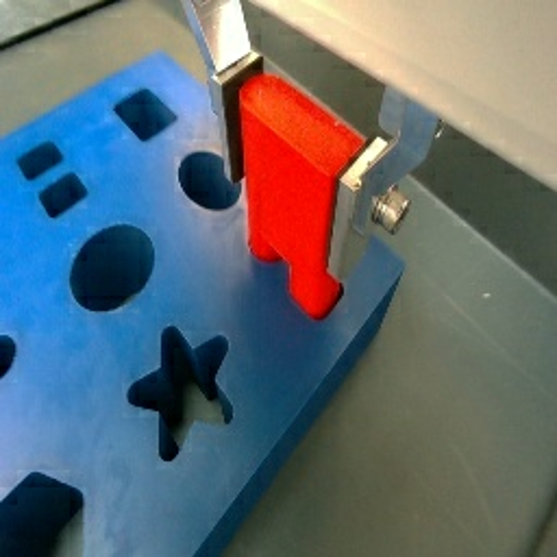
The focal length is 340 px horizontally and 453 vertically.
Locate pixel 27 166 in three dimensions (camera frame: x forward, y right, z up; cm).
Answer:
(20.4, -14.9, 5.1)

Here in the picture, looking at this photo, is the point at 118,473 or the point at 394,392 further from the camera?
the point at 394,392

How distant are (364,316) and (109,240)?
136mm

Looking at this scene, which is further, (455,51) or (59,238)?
(59,238)

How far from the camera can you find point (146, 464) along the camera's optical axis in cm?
12.7

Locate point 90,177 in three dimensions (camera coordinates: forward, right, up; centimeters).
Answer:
(19.4, -10.5, 4.4)

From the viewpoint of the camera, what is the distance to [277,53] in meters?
0.34

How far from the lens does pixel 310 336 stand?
154 mm

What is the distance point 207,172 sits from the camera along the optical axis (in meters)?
0.21

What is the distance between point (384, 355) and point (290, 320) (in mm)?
81

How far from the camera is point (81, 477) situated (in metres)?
0.12

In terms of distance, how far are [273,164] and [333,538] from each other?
0.14 m

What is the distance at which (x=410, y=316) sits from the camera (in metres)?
0.22

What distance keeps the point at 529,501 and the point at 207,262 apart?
0.19 meters

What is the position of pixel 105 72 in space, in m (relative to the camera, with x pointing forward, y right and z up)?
(0.340, -0.169, 0.156)

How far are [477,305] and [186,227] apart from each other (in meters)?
0.19

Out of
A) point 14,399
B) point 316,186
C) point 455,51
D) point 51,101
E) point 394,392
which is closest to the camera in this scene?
point 455,51

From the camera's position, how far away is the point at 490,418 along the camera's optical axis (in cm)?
19.0

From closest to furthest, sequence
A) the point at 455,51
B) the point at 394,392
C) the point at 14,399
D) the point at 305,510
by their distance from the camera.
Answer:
the point at 455,51
the point at 14,399
the point at 305,510
the point at 394,392

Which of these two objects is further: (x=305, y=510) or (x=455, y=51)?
(x=305, y=510)

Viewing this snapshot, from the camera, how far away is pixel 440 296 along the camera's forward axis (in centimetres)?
22.6

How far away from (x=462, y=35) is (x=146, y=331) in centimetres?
13.8

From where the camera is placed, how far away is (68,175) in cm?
19.6
